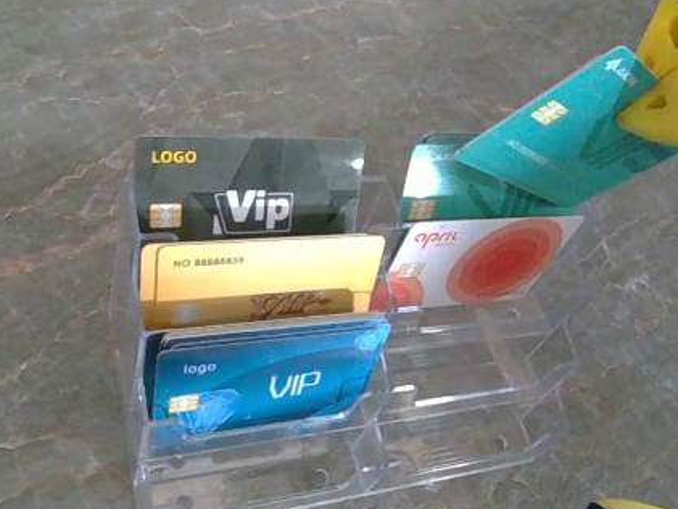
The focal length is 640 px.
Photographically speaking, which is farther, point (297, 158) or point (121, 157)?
point (121, 157)

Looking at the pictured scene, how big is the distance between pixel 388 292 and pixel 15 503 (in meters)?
0.172

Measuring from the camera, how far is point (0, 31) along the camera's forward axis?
1.154ft

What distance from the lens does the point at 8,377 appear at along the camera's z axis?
0.820 feet

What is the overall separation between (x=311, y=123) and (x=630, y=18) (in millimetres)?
386

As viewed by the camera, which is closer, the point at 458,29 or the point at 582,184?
the point at 582,184

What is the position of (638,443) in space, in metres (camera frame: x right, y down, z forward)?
(0.161, 0.103, 0.354)

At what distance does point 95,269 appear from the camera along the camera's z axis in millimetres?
292

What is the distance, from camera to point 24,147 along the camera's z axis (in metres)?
0.315

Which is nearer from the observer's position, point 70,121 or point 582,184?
point 582,184

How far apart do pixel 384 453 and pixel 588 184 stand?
0.477 feet

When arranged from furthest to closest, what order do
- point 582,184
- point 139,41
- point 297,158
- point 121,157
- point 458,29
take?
point 458,29, point 139,41, point 121,157, point 582,184, point 297,158

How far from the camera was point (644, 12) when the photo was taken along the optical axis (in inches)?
25.36

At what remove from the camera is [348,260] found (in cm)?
23.9

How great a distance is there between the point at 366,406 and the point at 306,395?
0.210 ft

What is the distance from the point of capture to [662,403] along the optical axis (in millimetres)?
377

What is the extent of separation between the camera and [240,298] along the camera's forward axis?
0.742 feet

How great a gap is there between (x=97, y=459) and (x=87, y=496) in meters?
0.015

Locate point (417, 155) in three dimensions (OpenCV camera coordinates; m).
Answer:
(0.029, -0.036, 0.244)

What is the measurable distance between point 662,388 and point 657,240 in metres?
0.118

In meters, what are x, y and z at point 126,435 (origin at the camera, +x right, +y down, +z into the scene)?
(-0.090, 0.077, 0.255)

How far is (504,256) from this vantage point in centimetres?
28.3

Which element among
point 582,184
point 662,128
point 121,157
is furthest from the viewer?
point 121,157
